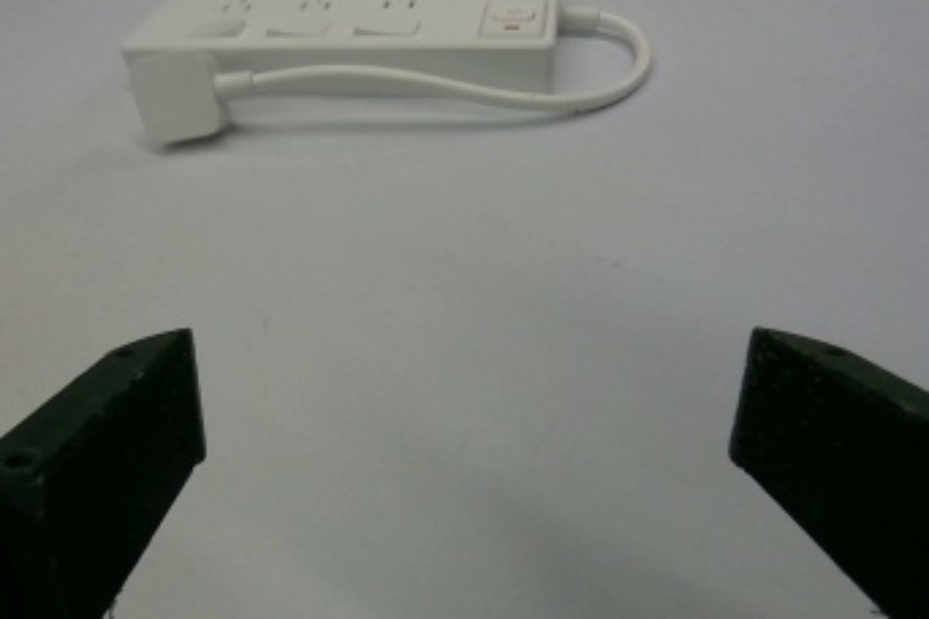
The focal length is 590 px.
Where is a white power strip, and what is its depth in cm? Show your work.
Location: (234, 42)
Edge pixels: (130, 68), (634, 29)
Span in pixels = √((634 − 130)² + (68 − 29)²) = 506 px
Actual span ≈ 23.3 cm
Distance from the camera = focal length × actual span ÷ span in pixels = 590 × 23.3 ÷ 506 = 27.2 cm
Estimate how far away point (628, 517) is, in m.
0.14
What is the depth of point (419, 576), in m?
0.14
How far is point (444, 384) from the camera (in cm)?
17.2
